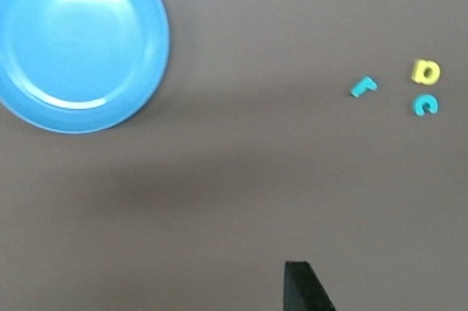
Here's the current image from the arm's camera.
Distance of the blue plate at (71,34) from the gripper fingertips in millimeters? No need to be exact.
383
